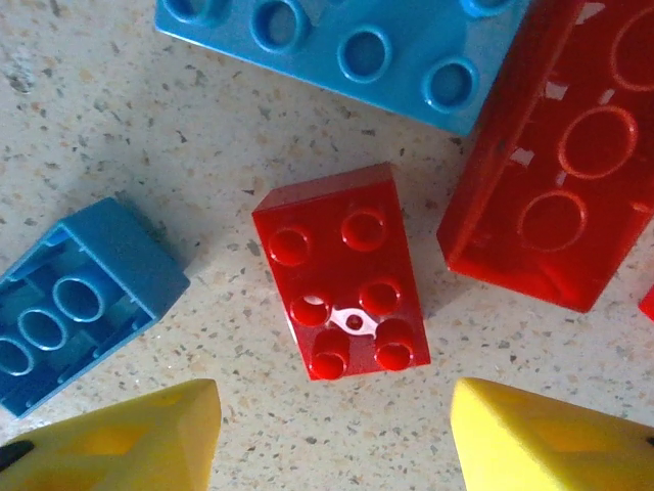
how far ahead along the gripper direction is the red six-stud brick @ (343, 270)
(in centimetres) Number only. 1
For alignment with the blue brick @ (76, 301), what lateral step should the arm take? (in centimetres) 7 to the left
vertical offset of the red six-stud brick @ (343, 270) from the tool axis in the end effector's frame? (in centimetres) 3 up
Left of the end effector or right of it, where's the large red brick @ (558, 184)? right
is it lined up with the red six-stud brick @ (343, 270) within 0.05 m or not Yes.
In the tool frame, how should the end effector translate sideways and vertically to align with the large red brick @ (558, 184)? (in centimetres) 4 to the right, 5 up
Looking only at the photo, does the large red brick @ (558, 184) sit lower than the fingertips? No.
